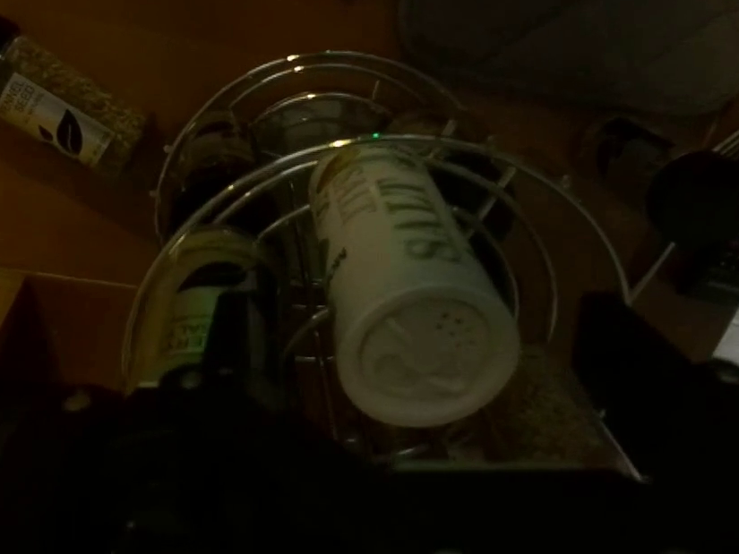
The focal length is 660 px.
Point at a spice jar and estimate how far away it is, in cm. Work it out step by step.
Pixel: (9, 78)
Edges: (29, 133), (65, 65)
Size in the image = sqrt((65 - 29)^2 + (133 - 65)^2) = 77 px
Physical size: about 3.7 cm
Depth = focal length * physical size / size in the image = 660 * 3.7 / 77 = 31.7 cm
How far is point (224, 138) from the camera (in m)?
0.295
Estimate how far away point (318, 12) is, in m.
0.338
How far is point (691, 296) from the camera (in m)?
0.411
